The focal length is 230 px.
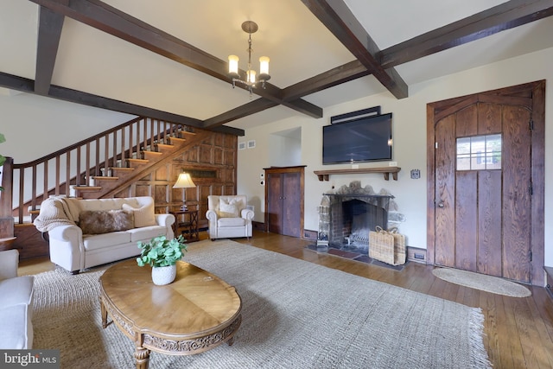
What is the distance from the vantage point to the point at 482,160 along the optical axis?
3.14 meters

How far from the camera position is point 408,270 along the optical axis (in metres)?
3.23

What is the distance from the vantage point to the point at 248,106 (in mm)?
4492

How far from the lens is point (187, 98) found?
426 cm

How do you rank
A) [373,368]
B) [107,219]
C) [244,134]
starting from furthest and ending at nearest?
[244,134]
[107,219]
[373,368]

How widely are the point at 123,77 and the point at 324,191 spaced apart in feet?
13.2

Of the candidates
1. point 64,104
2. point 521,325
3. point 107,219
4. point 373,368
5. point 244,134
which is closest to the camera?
point 373,368

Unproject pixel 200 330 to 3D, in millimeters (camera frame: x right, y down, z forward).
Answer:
(-409, 781, 1214)

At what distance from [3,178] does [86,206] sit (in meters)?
1.18

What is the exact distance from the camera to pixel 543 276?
106 inches

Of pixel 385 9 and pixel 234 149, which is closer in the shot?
pixel 385 9

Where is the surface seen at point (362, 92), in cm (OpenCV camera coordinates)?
(151, -162, 397)

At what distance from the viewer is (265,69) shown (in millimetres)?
2336

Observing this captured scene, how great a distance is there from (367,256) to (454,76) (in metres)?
3.03

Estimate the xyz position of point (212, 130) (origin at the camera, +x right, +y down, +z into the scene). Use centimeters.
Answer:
(-170, -143, 608)

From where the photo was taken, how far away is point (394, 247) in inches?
139

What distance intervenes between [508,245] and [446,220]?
2.28 feet

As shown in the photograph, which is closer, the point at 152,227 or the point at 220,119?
the point at 152,227

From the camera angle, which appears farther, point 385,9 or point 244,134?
point 244,134

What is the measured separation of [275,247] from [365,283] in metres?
1.93

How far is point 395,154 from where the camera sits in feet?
12.6

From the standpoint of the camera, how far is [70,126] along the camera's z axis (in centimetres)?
488

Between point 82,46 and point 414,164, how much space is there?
482 centimetres
